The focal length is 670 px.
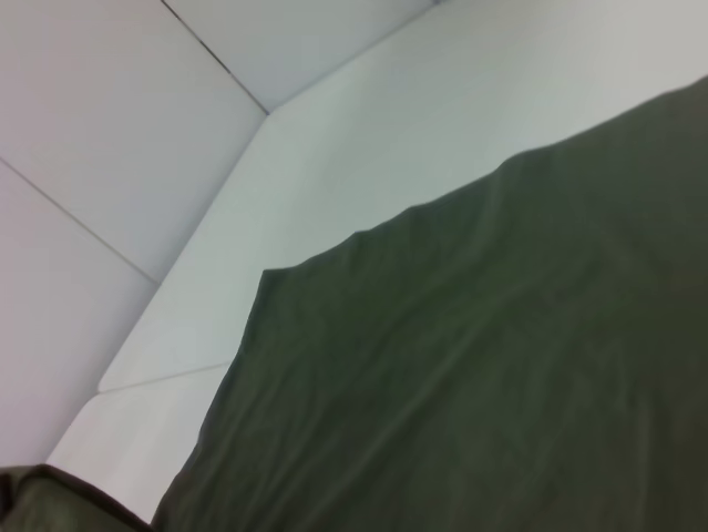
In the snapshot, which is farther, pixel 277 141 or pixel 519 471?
pixel 277 141

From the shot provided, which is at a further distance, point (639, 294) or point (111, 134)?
point (111, 134)

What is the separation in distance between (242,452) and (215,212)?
0.58 meters

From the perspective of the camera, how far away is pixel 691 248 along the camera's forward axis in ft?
1.20

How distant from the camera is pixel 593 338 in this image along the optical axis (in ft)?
1.22

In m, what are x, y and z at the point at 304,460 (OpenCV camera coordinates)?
(-0.035, 0.137, 0.475)

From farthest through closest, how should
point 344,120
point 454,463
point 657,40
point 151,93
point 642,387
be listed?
point 151,93
point 344,120
point 657,40
point 454,463
point 642,387

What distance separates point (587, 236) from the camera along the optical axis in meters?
0.43

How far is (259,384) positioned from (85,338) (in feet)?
1.44

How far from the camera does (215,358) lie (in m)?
0.70

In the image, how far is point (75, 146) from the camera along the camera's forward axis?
97.1cm

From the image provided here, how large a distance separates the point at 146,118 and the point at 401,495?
2.742 feet

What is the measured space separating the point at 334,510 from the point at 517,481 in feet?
0.43

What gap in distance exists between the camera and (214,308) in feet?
2.62

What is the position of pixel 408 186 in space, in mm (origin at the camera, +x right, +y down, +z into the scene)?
(53, -78, 657)

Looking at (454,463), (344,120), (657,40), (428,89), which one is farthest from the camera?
(344,120)

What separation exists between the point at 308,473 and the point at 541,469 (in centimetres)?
18.1

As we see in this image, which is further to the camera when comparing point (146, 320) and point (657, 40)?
point (146, 320)

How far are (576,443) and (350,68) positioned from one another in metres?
0.83

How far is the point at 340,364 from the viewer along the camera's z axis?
0.53m

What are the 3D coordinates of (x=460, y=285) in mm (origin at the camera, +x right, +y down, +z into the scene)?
(78, 14, 489)

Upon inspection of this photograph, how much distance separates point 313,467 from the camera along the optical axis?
0.46 m

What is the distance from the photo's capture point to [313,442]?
1.582ft
